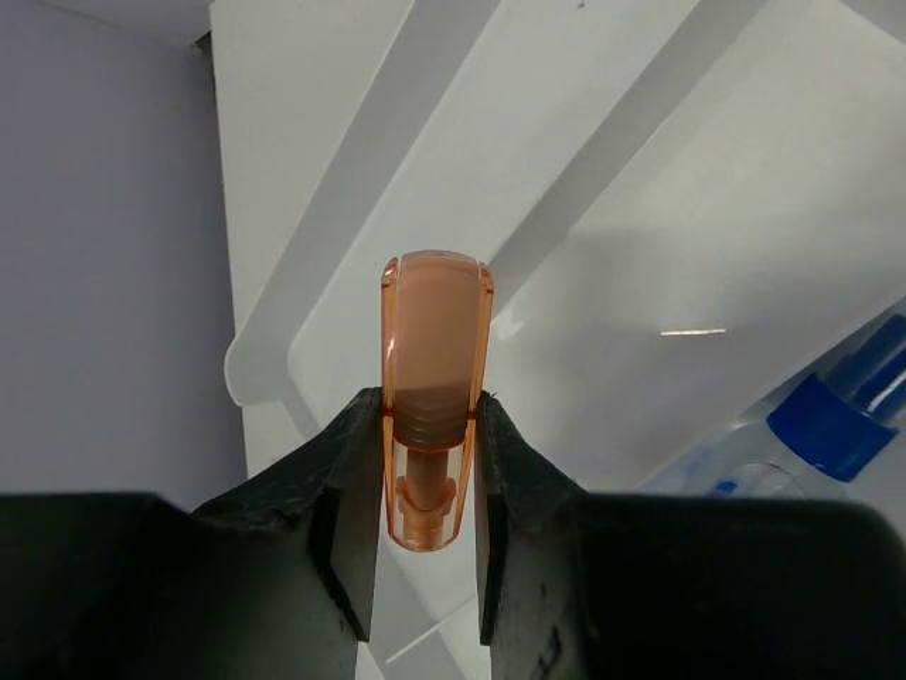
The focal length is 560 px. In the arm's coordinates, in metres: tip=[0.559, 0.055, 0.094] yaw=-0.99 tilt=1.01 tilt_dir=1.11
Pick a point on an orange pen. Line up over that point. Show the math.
Orange pen: pixel (435, 291)
Going straight down, the gripper lands at: (551, 383)
Offset right in the image ≈ 0.014 m, ignoring height (the point only appears left of the landing spot because of the viewpoint)
Offset up in the image ≈ 0.030 m
Image right, in the arm's axes = (cos(yaw), sin(yaw)) = (cos(-0.99), sin(-0.99)) = (0.549, -0.836)
Image up, in the arm's axes = (-sin(yaw), cos(yaw)) = (0.836, 0.549)
Move = offset right * image right + offset up * image up = 0.014 * (0.549, -0.836) + 0.030 * (0.836, 0.549) = (0.033, 0.005) m
New position = tip + move = (0.559, 0.055) + (0.033, 0.005) = (0.592, 0.060) m
Distance to move = sqrt(0.033^2 + 0.005^2) = 0.033 m
Lined up before moving (within 0.02 m)? 0.033 >= 0.02, so no
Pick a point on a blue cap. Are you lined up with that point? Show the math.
Blue cap: pixel (835, 421)
Going straight down, the gripper lands at: (551, 383)
Offset right in the image ≈ 0.088 m
Offset up in the image ≈ 0.001 m
Image right, in the arm's axes = (cos(yaw), sin(yaw)) = (cos(-0.99), sin(-0.99)) = (0.549, -0.836)
Image up, in the arm's axes = (-sin(yaw), cos(yaw)) = (0.836, 0.549)
Move = offset right * image right + offset up * image up = 0.088 * (0.549, -0.836) + 0.001 * (0.836, 0.549) = (0.049, -0.073) m
New position = tip + move = (0.559, 0.055) + (0.049, -0.073) = (0.608, -0.018) m
Distance to move = sqrt(0.049^2 + (-0.073)^2) = 0.088 m
Lined up (within 0.02 m)? 0.088 >= 0.02, so no
